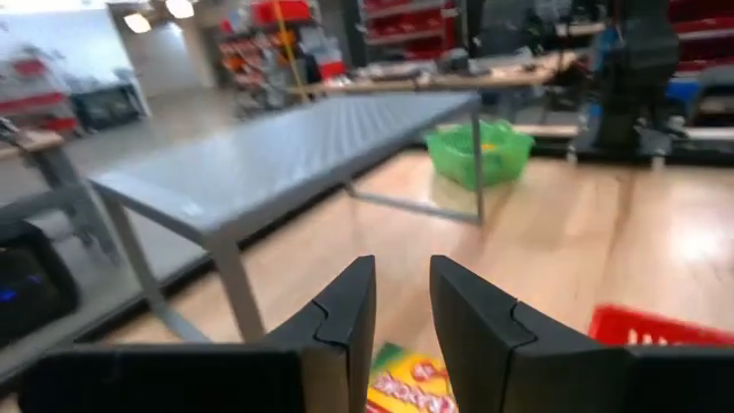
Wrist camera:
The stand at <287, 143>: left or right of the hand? From what I can see, left.
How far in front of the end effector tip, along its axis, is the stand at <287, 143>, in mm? Roughly 231 millimeters ahead of the tips.
